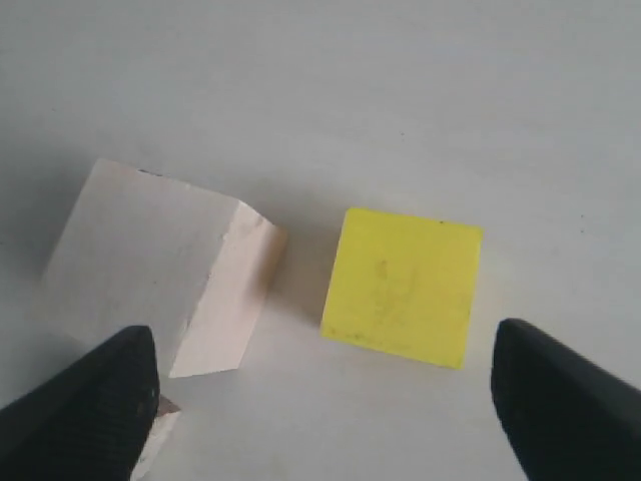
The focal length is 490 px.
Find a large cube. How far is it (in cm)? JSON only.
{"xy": [167, 255], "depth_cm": 21.4}
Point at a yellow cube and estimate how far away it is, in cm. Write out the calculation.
Location: (404, 276)
Endpoints: (333, 273), (472, 299)
Size in pixels = sqrt((472 - 333)**2 + (299 - 273)**2) = 141 px
Physical size ~ 5.9 cm
Depth = focal length * physical size / size in pixels = 490 * 5.9 / 141 = 20.5 cm
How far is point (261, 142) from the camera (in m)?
0.31
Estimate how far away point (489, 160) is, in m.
0.28
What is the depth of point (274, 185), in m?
0.30
